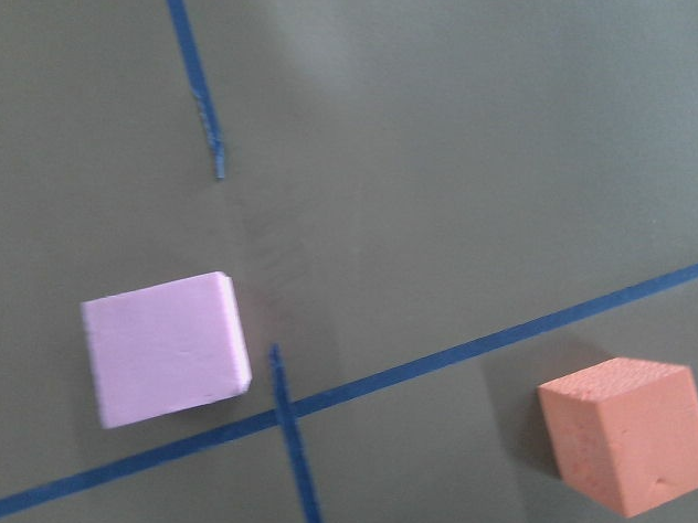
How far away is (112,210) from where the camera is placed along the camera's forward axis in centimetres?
29.8

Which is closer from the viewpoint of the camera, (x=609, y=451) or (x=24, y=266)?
(x=609, y=451)

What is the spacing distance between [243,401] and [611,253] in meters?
0.256

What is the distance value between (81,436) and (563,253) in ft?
1.023

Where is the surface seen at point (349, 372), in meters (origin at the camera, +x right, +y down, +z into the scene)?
(0.000, 0.066, 0.306)

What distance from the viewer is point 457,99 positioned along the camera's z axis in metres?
0.338

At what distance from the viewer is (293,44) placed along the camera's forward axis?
32.5 cm

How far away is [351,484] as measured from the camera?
29.8 centimetres

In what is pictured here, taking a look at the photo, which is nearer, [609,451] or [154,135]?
[609,451]

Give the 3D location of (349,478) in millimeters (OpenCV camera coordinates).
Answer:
(0, 127, 298)

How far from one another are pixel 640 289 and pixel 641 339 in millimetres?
33

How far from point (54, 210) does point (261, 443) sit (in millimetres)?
178

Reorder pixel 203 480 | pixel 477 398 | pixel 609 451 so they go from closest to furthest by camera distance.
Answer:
1. pixel 609 451
2. pixel 203 480
3. pixel 477 398

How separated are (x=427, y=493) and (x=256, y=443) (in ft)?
0.347

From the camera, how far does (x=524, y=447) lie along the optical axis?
0.317m

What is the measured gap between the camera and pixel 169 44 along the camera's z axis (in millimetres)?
314

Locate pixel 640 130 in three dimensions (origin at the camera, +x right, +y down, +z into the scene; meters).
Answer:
(0.203, -0.091, 0.358)

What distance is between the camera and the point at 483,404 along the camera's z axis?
1.037 ft

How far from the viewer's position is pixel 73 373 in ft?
0.934

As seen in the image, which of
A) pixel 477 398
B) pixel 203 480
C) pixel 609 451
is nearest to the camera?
pixel 609 451

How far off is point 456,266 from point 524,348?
0.067m

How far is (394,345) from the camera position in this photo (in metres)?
0.312

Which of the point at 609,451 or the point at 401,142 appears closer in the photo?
the point at 609,451
